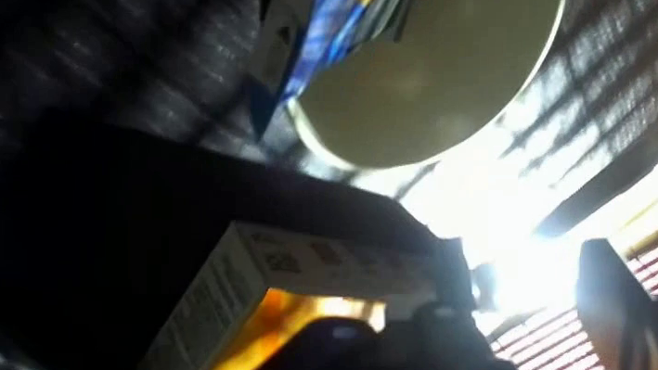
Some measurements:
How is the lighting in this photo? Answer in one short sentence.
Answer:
There is a harsh bright glare on the right, while much of the left is in deep shadow.
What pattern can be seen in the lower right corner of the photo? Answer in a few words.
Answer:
Red and white stripes
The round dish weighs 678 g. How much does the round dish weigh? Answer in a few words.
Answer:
678 g
Find the distance between the surface at (309, 172) and the camera.
Answer:
34.5 cm
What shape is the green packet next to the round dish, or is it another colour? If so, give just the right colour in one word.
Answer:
Blue
